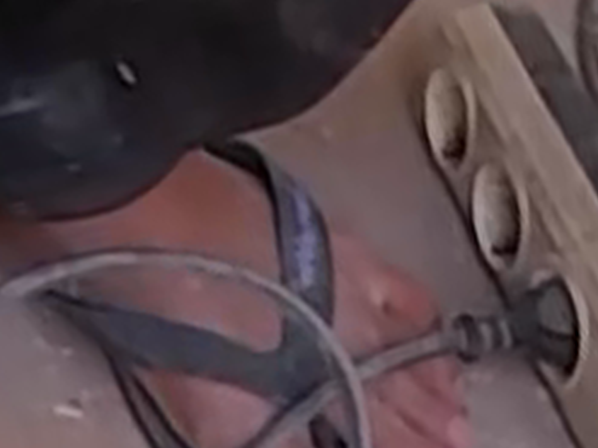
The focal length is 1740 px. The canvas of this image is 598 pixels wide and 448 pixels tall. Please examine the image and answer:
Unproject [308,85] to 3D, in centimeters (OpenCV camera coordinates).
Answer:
(0.3, -3.6, 45.3)

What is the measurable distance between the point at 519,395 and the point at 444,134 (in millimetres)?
114

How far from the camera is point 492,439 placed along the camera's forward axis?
1.983ft

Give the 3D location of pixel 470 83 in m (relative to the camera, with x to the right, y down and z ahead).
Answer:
(0.063, -0.052, 0.642)

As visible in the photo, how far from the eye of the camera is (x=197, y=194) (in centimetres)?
59.3

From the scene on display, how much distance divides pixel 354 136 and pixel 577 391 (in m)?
0.164

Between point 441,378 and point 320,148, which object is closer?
point 441,378

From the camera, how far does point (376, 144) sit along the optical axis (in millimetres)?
710

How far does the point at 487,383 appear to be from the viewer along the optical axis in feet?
2.032

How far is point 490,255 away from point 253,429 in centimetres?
14.0

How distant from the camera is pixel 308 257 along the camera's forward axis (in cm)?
58.5

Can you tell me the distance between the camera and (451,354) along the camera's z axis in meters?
0.588

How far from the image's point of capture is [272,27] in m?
0.427

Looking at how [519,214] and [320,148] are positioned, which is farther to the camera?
[320,148]

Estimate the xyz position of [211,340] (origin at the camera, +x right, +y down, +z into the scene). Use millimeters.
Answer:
(-28, 38, 562)

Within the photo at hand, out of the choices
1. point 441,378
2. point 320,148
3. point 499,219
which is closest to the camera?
point 441,378

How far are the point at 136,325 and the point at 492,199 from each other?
0.152 m

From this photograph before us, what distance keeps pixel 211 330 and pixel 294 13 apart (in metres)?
0.169

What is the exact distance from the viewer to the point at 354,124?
0.709 metres

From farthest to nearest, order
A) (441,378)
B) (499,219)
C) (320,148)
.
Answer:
(320,148) → (499,219) → (441,378)

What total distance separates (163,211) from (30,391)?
8.1 cm

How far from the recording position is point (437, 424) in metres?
0.573
